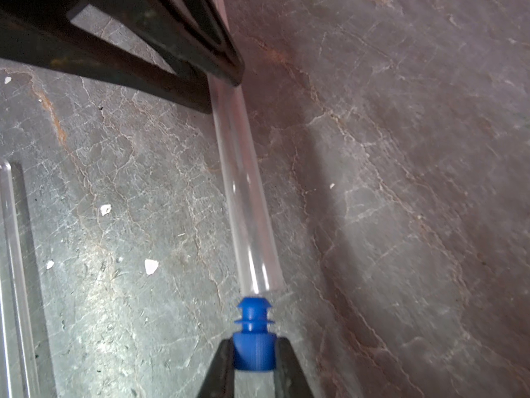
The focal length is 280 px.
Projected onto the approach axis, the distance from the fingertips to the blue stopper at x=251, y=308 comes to 0.005 m.
